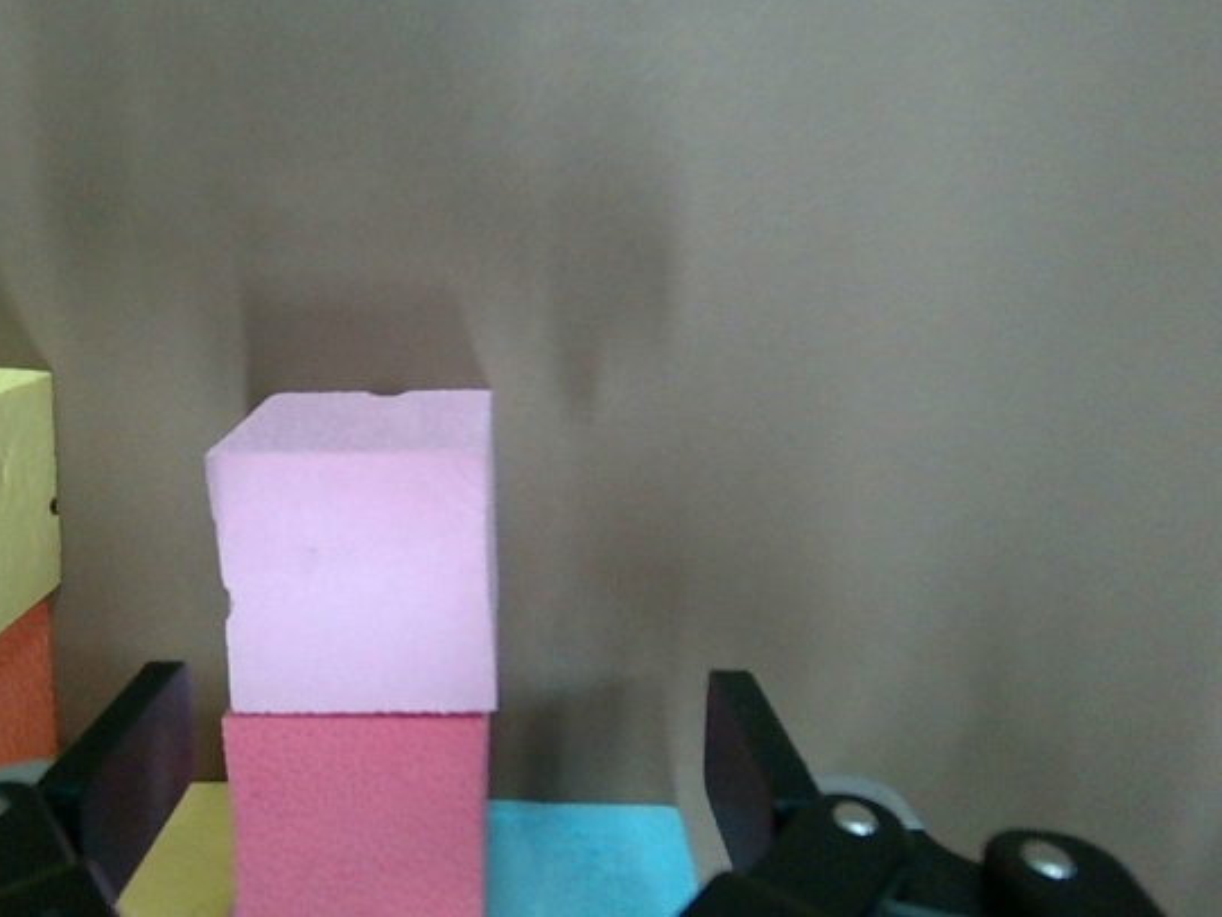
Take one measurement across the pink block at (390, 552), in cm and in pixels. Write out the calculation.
True size ≈ 5.6 cm
Endpoints: (219, 556), (492, 551)
Size in the image = √((492 − 219)² + (556 − 551)²) = 273 px
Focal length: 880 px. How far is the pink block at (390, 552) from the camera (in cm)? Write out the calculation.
Distance = focal length × true size / size in the image = 880 × 5.6 / 273 = 18.1 cm
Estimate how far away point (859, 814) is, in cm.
10.4
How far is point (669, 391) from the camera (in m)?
0.24
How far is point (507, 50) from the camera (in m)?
0.22
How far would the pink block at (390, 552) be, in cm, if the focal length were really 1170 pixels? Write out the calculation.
Distance = focal length × true size / size in the image = 1170 × 5.6 / 273 = 24.0 cm
